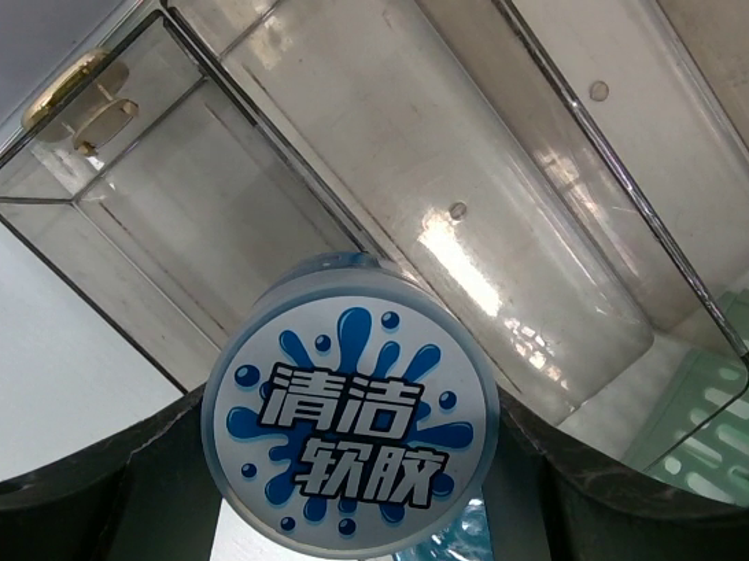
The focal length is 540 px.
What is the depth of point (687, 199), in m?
0.24
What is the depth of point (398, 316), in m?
0.11
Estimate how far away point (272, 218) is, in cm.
22.7
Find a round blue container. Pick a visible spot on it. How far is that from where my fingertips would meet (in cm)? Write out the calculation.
Where the fingertips would meet: at (355, 395), depth ≈ 14.9 cm
Round blue container: at (350, 403), depth ≈ 11.3 cm
Ahead = object depth − fingertip depth = 11.3 − 14.9 = -3.6 cm
Right of the fingertips ≈ 0.0 cm
Down from the fingertips ≈ -0.2 cm
Distance = √(ahead² + right² + down²) = √((-3.6)² + 0.0² + (-0.2)²) = 3.6 cm
